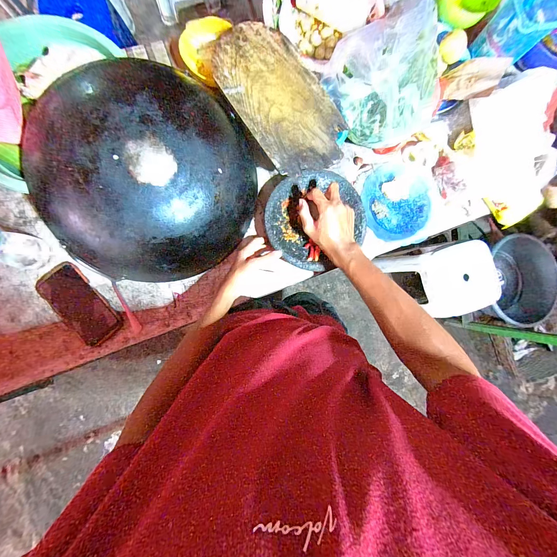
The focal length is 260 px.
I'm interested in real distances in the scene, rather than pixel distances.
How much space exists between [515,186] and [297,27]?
588mm

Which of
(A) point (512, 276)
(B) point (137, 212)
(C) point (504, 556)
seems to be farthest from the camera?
(A) point (512, 276)

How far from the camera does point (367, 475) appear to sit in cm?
17.1

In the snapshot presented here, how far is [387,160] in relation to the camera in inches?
23.98

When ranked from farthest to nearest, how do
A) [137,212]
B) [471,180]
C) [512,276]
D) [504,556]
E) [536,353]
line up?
[536,353]
[512,276]
[471,180]
[137,212]
[504,556]

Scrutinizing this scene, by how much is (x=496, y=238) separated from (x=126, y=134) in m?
1.739

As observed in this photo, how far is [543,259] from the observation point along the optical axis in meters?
1.313

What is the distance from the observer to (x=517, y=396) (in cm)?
160.3

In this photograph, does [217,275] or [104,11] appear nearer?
[217,275]

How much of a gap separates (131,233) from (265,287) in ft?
0.906

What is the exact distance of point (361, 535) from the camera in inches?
5.40

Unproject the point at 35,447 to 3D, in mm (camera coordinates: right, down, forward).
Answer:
(-1141, 793, 1240)

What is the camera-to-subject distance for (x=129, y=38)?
1159 mm

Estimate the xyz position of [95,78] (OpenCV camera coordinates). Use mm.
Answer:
(-268, -292, 385)

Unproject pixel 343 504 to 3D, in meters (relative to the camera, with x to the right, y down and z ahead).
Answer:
(0.037, 0.129, 0.151)

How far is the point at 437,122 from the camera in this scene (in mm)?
628

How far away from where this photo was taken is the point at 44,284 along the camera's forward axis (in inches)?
20.55

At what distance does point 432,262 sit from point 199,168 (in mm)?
1015

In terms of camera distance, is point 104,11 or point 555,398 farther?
point 555,398

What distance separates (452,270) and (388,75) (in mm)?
888

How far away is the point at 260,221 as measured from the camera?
0.582m

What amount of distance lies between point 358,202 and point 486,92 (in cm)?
35.3

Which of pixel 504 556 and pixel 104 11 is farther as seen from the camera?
pixel 104 11
